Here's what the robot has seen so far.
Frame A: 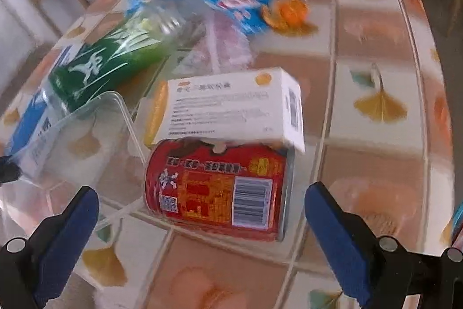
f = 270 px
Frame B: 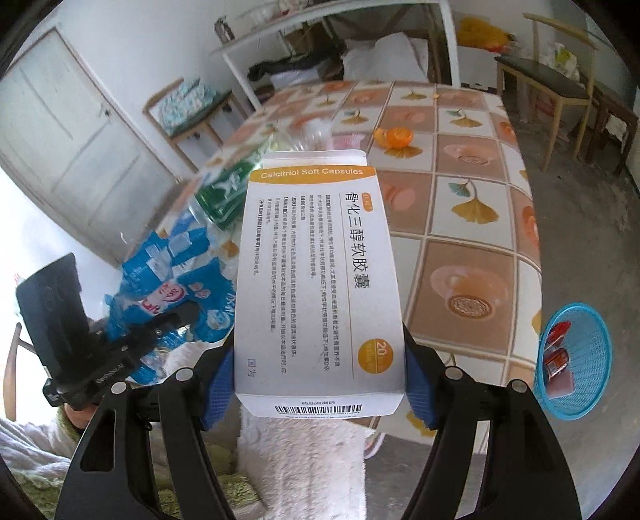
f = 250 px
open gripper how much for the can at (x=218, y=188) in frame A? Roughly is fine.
2 inches
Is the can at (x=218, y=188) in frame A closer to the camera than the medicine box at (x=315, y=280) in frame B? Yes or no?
no
